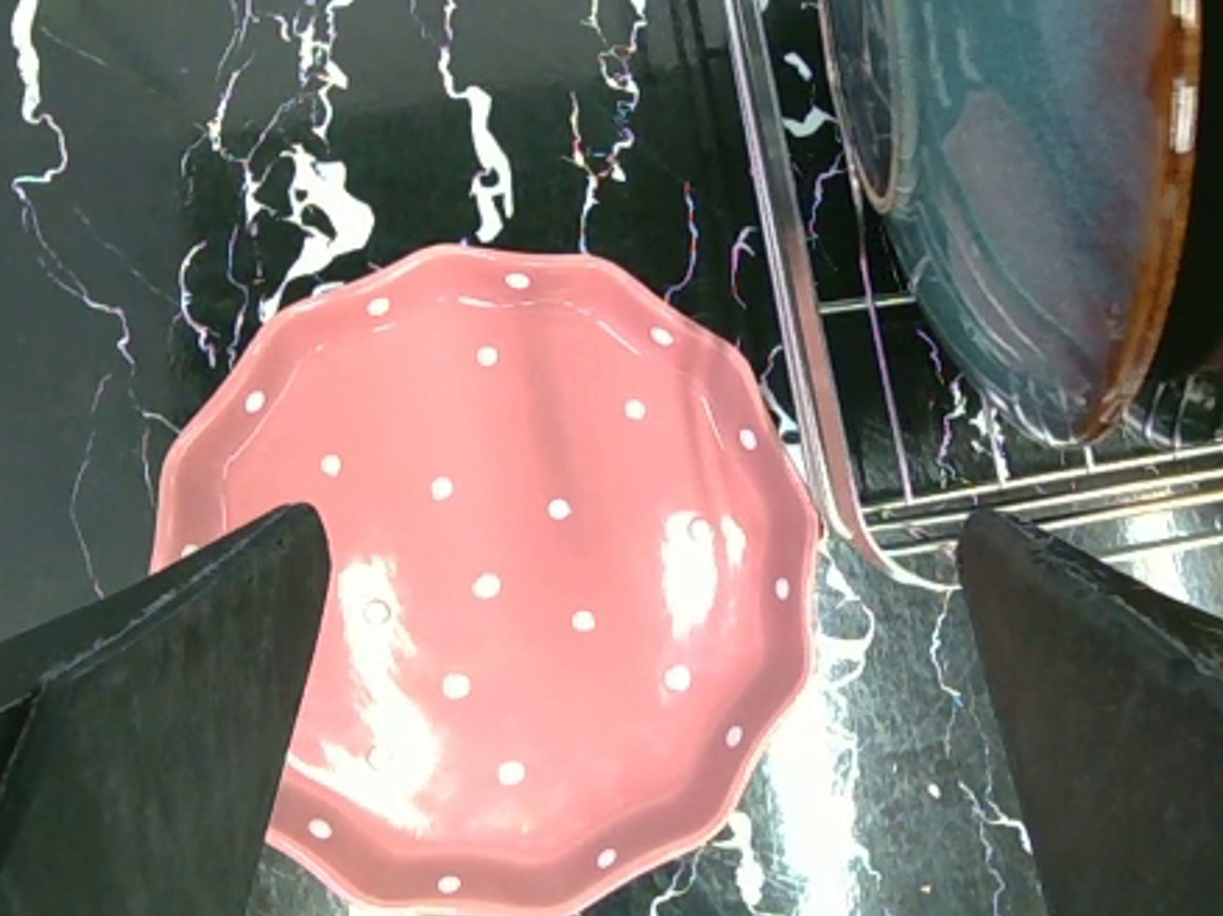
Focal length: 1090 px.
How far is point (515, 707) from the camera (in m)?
0.328
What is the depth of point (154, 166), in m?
0.347
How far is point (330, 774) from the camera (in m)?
0.321
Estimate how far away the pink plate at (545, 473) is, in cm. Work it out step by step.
Real size ≈ 19.3 cm
Edge pixels: (371, 276), (627, 878)
Size in pixels = sqrt((627 - 371)^2 + (878 - 276)^2) = 654 px
Depth = focal length * real size / size in pixels = 1090 * 19.3 / 654 = 32.2 cm
